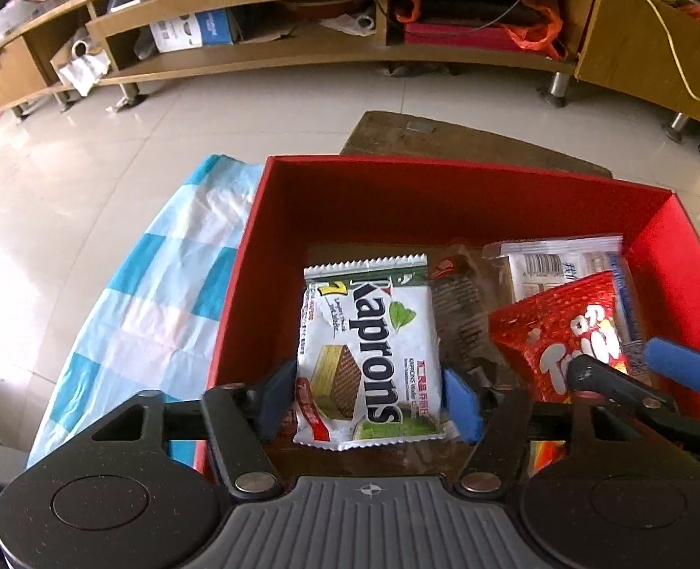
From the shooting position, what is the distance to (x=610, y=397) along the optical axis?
0.108 m

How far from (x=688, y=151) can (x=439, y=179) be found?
0.984 m

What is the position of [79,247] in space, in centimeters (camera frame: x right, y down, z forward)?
(-57.0, -7.6, 65.7)

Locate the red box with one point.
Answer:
(669, 263)

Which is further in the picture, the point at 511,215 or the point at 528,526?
the point at 511,215

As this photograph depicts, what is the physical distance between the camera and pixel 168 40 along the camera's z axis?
0.735m

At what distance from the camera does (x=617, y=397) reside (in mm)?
104

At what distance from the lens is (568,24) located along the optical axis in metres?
0.574

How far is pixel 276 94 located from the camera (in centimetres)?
80.3

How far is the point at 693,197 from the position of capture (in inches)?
23.24

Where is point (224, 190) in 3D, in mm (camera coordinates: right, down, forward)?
(-105, -78, 300)

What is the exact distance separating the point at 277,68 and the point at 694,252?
956mm

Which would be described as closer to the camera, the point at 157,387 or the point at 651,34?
the point at 157,387

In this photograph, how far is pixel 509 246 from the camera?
21.2 cm

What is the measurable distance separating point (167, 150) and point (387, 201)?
0.726 metres

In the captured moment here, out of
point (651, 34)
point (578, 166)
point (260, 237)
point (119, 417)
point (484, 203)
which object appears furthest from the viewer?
point (651, 34)

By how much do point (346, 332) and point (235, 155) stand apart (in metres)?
0.664

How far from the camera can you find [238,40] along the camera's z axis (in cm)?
72.9
